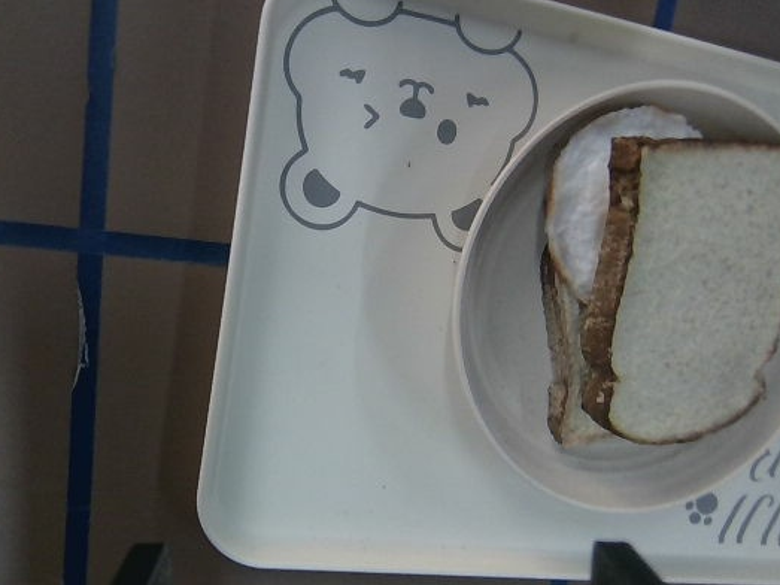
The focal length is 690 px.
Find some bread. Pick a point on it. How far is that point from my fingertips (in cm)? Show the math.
Where the fingertips would meet: pixel (373, 560), depth ≈ 16.0 cm
Bread: pixel (682, 321), depth ≈ 29.7 cm
Forward = object depth - fingertip depth = 29.7 - 16.0 = 13.7 cm
Right of the fingertips ≈ 14.3 cm
Down from the fingertips ≈ -5.3 cm
Straight-line distance = sqrt(forward^2 + right^2 + down^2) = sqrt(13.7^2 + 14.3^2 + (-5.3)^2) = 20.5 cm
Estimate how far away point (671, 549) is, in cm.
37.2
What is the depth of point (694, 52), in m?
0.321
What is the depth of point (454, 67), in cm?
30.6
